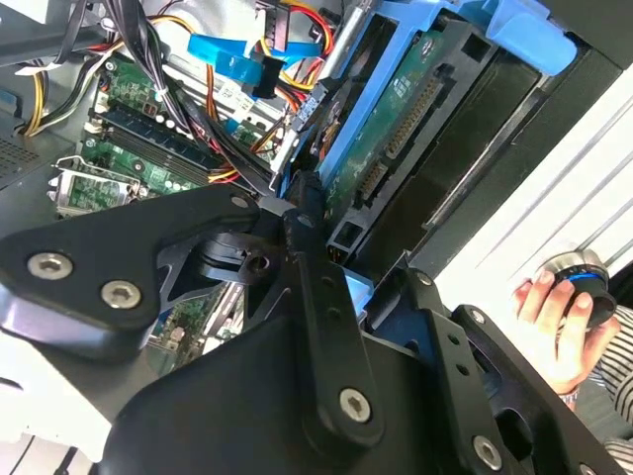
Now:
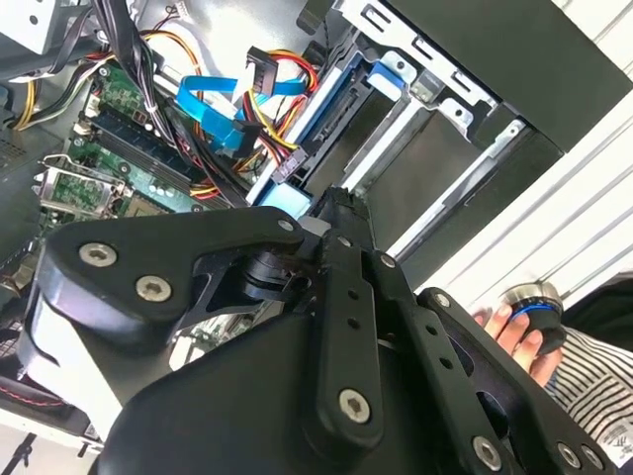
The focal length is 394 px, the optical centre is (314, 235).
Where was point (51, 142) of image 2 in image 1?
[63, 145]
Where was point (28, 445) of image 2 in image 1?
[64, 469]
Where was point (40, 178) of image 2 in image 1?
[54, 183]
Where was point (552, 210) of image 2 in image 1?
[588, 169]
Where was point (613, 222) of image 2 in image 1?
out of view
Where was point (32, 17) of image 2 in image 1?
out of view
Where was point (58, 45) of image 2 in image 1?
[61, 33]
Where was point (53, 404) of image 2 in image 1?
hidden
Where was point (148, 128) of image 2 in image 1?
[160, 120]
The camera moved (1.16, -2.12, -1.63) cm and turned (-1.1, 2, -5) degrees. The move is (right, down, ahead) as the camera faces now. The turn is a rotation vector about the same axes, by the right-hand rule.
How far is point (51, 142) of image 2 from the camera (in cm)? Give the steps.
Same point in image 1: (63, 145)
Lens distortion: small
With the camera's turn undone = (63, 145) rotated by (1.1, -2, 5) degrees = (51, 112)
Parallax in y = 112 − 142 = -30 px
Pixels from centre = 112 − 235 = -123 px
Depth = (focal length × move down − pixels from centre × move ahead) / parallax = (394 × (-2.12) − (-123) × (-1.63)) / (-30) = (-835.28 − 200.49) / (-30) = -1035.77 / (-30) = 34.5 cm
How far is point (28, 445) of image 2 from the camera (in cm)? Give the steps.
Same point in image 1: (64, 469)
Lens distortion: small
With the camera's turn undone = (64, 469) rotated by (1.1, -2, 5) degrees = (28, 441)
Parallax in y = 441 − 445 = -4 px, too small to triangulate
Depth ≈ 121.8 cm
